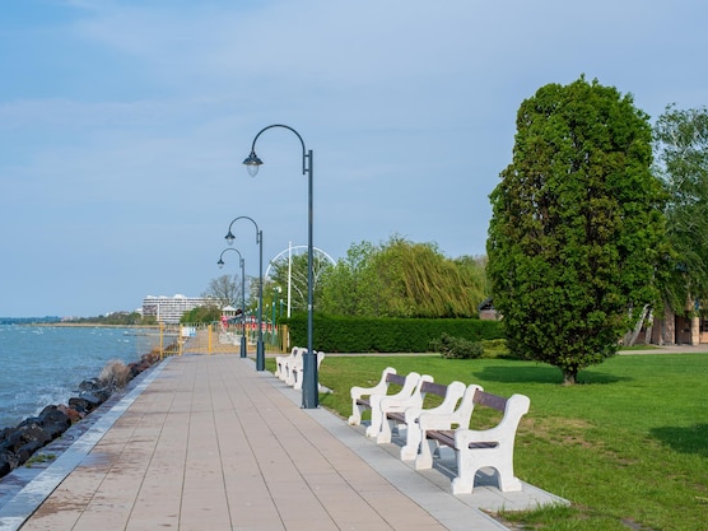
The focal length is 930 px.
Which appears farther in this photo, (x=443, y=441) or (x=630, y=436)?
(x=630, y=436)

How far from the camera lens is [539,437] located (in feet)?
44.9

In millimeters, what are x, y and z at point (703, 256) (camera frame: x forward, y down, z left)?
(55732, -534, -20991)

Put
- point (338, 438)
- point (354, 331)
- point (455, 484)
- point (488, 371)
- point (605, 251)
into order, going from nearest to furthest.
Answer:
point (455, 484)
point (338, 438)
point (605, 251)
point (488, 371)
point (354, 331)

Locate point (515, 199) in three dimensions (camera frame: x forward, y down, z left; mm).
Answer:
(23925, -1704, -4147)

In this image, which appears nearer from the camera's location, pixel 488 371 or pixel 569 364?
pixel 569 364

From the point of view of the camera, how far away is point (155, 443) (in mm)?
13184

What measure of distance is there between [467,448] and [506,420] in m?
0.49

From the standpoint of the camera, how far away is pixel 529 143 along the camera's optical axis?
78.3 feet

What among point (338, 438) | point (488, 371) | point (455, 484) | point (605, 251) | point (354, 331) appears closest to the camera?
point (455, 484)

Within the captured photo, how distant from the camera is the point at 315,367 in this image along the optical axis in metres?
18.6

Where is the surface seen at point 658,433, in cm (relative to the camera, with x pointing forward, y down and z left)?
(1389, 252, -456)

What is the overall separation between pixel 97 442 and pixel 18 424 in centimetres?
923

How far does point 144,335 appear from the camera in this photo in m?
57.6

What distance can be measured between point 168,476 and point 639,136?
56.4ft

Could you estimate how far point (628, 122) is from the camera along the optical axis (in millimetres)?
23453

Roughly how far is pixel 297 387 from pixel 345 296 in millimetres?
34139

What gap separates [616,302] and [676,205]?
116ft

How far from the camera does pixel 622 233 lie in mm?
23033

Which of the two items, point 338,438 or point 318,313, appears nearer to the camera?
point 338,438

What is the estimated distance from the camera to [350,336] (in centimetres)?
4991

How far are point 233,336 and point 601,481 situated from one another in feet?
182

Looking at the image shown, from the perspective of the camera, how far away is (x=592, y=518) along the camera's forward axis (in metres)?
7.80
